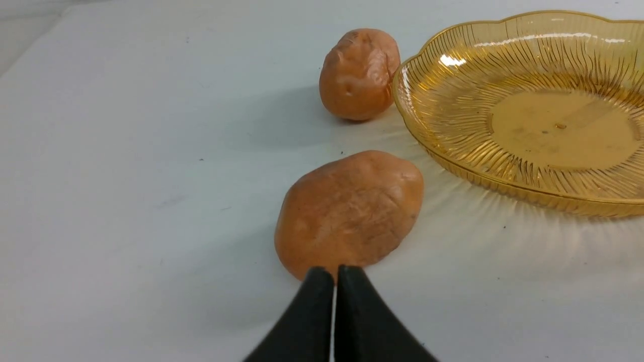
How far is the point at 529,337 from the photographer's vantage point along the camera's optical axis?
23.5 cm

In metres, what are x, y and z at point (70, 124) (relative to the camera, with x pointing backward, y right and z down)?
(-0.422, -0.234, -0.057)

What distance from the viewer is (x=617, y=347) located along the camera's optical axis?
228mm

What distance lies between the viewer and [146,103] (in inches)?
17.25

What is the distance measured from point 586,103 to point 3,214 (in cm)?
45.6

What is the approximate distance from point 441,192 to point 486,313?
9.6 cm

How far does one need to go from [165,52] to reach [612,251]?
1.547 ft

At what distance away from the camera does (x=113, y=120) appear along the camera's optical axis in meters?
0.420

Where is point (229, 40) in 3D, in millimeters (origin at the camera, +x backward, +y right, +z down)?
(-529, -110, -170)

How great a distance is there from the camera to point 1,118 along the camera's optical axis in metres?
0.442

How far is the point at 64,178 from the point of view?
0.363m

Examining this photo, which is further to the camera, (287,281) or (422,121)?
(422,121)

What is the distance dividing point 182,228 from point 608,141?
31.0 centimetres

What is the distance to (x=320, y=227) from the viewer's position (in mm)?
237

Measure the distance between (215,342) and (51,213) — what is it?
0.177m

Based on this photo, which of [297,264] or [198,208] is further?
[198,208]

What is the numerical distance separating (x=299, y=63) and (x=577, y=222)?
303mm

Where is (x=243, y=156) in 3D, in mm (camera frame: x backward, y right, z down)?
(-366, -65, -24)

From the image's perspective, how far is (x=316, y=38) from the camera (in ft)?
1.691

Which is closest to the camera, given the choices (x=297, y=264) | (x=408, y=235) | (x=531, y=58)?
(x=297, y=264)

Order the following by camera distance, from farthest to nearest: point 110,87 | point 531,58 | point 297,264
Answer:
point 110,87 → point 531,58 → point 297,264

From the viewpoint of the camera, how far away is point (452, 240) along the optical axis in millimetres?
286

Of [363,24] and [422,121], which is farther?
[363,24]
